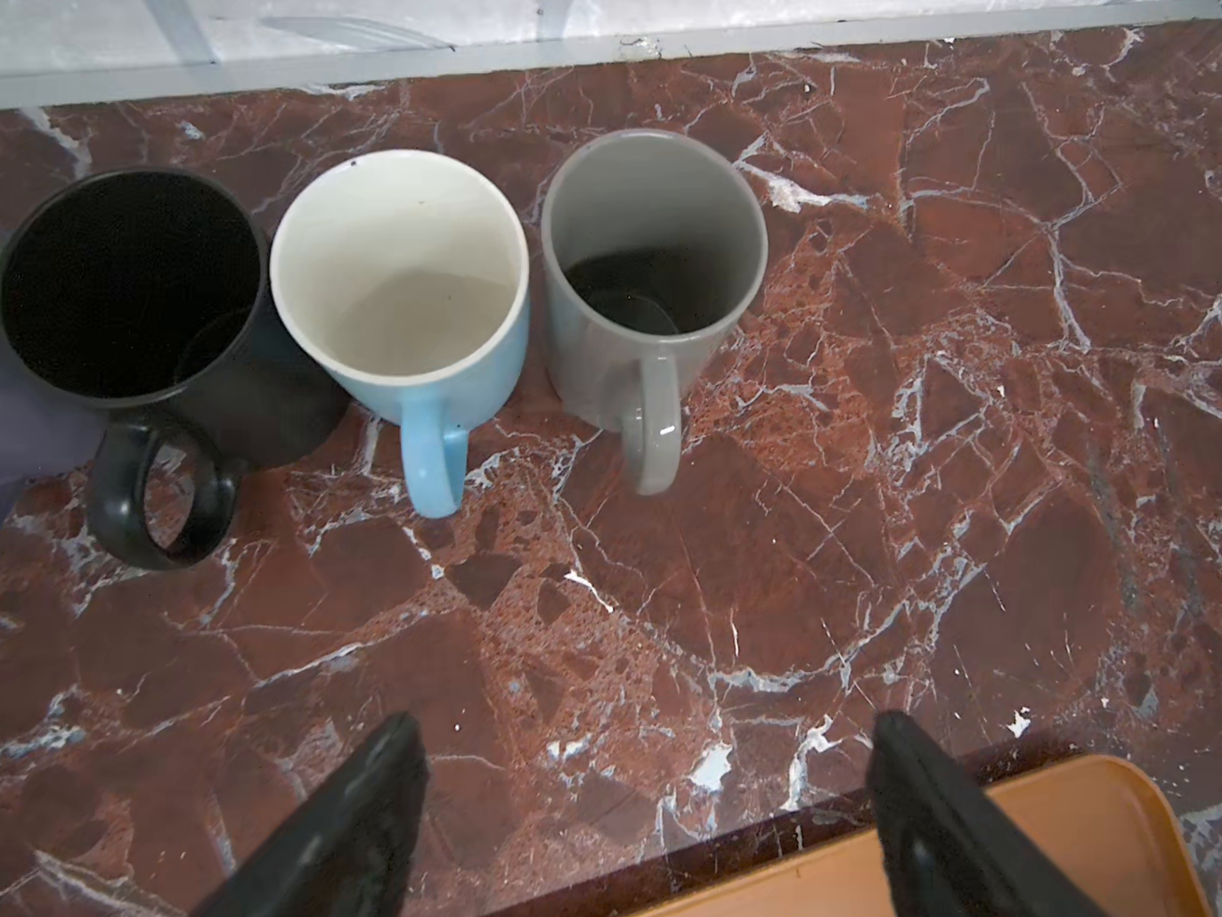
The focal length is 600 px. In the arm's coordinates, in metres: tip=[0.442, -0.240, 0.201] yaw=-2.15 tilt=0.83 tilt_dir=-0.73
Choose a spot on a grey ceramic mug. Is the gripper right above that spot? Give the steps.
Grey ceramic mug: at (653, 216)
Going straight down, the gripper lands at: (573, 681)
Offset right in the image: about 0.022 m
Offset up in the image: about 0.170 m
Image right, in the arm's axes = (cos(yaw), sin(yaw)) = (cos(-2.15), sin(-2.15)) = (-0.547, -0.837)
Image up, in the arm's axes = (-sin(yaw), cos(yaw)) = (0.837, -0.547)
Move = offset right * image right + offset up * image up = 0.022 * (-0.547, -0.837) + 0.170 * (0.837, -0.547) = (0.130, -0.111) m
Target = tip + move = (0.442, -0.240) + (0.130, -0.111) = (0.572, -0.351) m
Distance to move = sqrt(0.130^2 + (-0.111)^2) = 0.171 m
Lined up (within 0.02 m)? 0.171 >= 0.02, so no
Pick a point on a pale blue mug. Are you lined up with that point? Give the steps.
Pale blue mug: at (397, 249)
Going straight down, the gripper lands at: (573, 681)
Offset right in the image: about -0.081 m
Offset up in the image: about 0.156 m
Image right, in the arm's axes = (cos(yaw), sin(yaw)) = (cos(-2.15), sin(-2.15)) = (-0.547, -0.837)
Image up, in the arm's axes = (-sin(yaw), cos(yaw)) = (0.837, -0.547)
Move = offset right * image right + offset up * image up = -0.081 * (-0.547, -0.837) + 0.156 * (0.837, -0.547) = (0.175, -0.018) m
Target = tip + move = (0.442, -0.240) + (0.175, -0.018) = (0.617, -0.258) m
Distance to move = sqrt(0.175^2 + (-0.018)^2) = 0.176 m
Lined up (within 0.02 m)? 0.176 >= 0.02, so no
